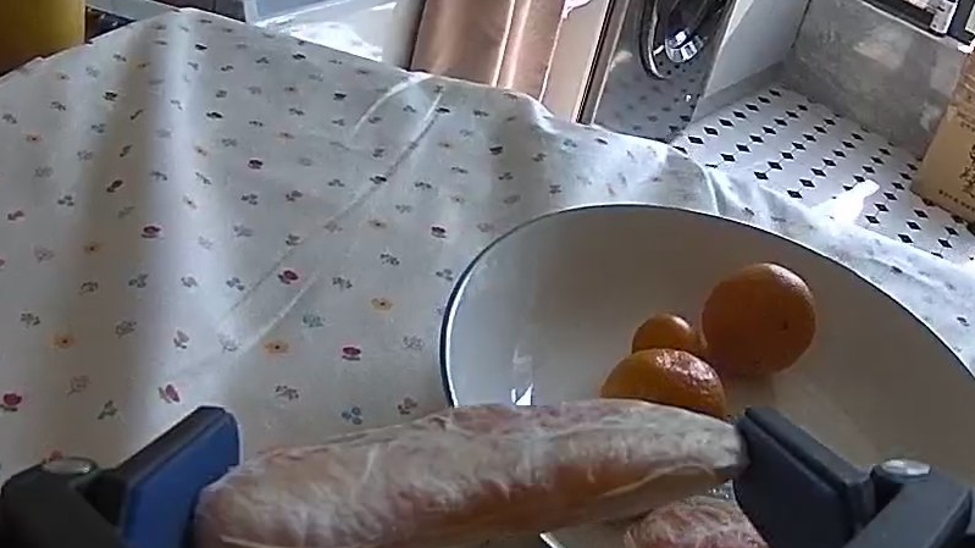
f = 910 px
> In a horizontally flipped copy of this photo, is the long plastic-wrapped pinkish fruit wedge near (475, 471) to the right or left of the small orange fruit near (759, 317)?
right
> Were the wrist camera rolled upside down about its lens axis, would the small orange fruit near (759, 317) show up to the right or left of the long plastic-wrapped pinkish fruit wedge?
left
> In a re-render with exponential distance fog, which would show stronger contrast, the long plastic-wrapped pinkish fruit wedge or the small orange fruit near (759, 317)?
the long plastic-wrapped pinkish fruit wedge
